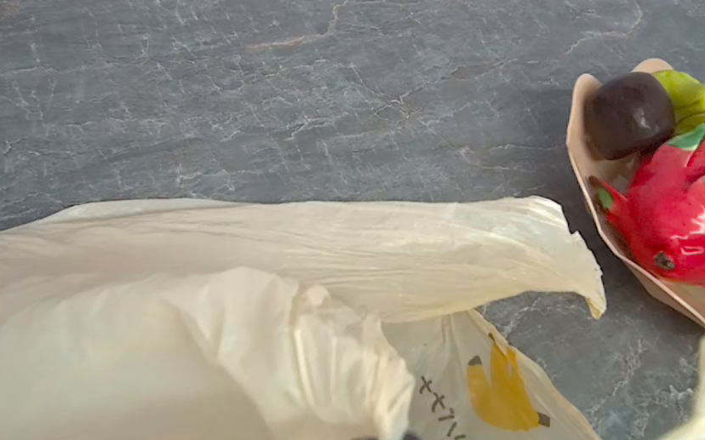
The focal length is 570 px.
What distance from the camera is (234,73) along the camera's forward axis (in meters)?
0.458

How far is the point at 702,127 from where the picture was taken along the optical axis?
1.304 feet

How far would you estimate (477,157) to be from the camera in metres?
0.469

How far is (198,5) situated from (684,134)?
402mm

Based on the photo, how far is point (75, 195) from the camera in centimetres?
37.3

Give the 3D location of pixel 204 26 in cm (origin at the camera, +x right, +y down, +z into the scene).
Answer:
(-12.5, -15.6, 47.9)

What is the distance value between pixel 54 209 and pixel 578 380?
1.139 feet

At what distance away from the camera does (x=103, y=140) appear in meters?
0.399

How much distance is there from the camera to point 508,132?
495mm

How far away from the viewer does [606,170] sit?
0.450 metres

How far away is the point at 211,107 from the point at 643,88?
324mm

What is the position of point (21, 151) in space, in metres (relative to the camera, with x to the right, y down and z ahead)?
(-0.216, -0.044, 0.380)

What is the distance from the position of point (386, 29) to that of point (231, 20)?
0.479ft

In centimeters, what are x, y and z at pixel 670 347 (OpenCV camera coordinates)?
(22.4, 8.1, 41.0)

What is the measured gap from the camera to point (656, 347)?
0.408 m

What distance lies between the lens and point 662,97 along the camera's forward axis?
1.351 feet

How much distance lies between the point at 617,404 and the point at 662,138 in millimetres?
180
